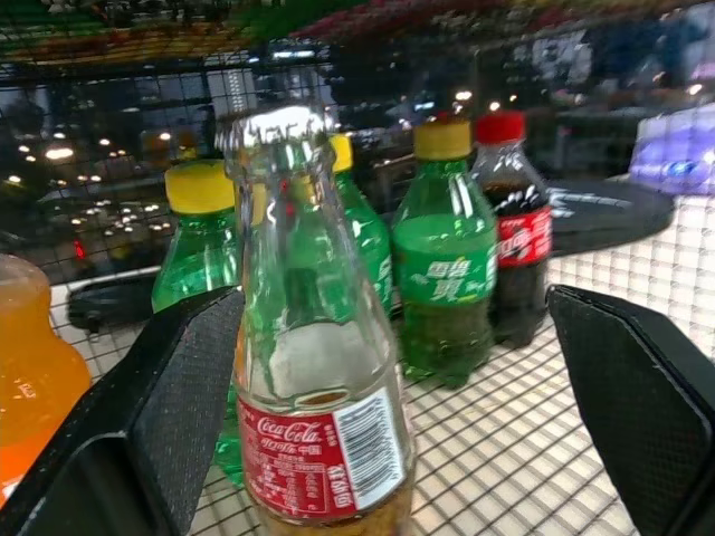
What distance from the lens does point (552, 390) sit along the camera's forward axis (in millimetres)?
274

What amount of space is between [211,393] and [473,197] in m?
0.208

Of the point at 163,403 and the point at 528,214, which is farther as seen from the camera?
the point at 528,214

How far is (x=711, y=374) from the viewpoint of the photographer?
0.207 feet

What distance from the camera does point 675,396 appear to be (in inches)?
2.47

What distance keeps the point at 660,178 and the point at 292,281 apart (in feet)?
2.267

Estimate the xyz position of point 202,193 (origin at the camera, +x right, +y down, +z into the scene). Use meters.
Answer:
(-0.064, -0.030, 0.179)

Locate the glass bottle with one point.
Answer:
(318,391)

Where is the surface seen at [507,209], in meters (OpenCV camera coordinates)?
(0.097, -0.038, 0.284)

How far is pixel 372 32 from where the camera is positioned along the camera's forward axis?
0.896 feet

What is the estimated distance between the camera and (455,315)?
266 mm

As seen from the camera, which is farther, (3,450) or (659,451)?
(3,450)

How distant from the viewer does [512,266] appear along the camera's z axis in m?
0.298

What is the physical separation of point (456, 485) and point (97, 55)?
0.960 ft

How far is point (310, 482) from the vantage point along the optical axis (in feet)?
0.454

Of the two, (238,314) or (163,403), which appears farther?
(238,314)

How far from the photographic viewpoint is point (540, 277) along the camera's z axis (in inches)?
12.22

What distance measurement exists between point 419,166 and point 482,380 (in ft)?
0.477
